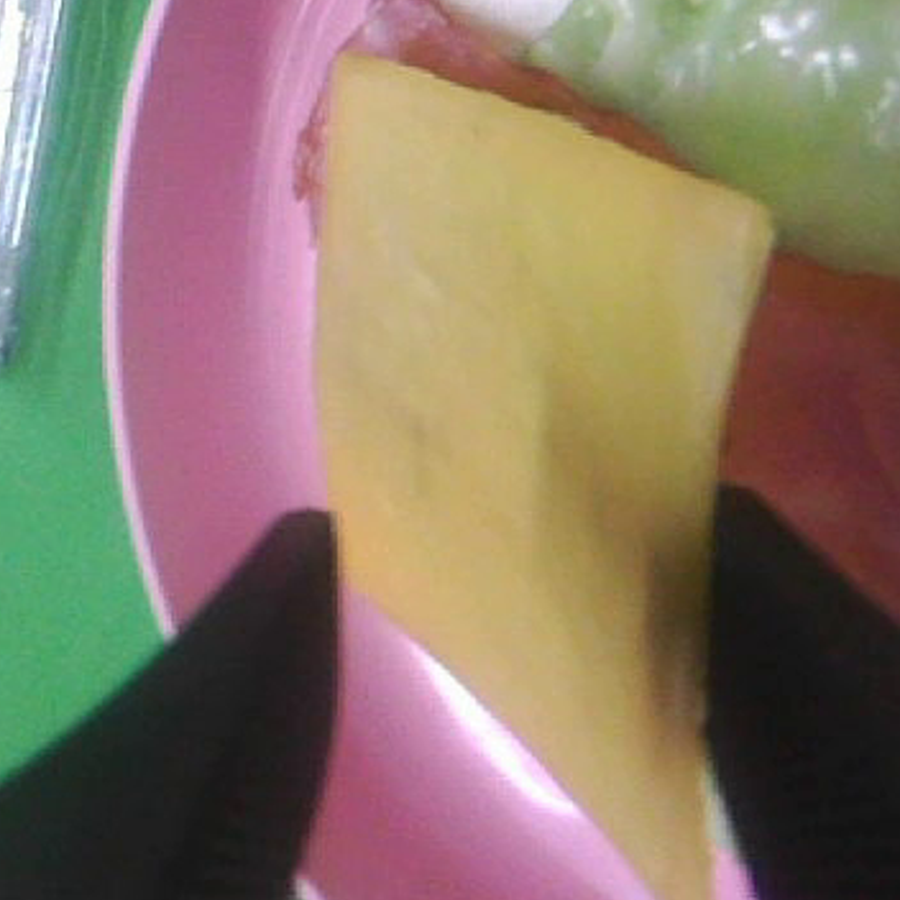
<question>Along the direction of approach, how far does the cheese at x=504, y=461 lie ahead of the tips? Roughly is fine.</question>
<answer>It's 0.02 meters.</answer>
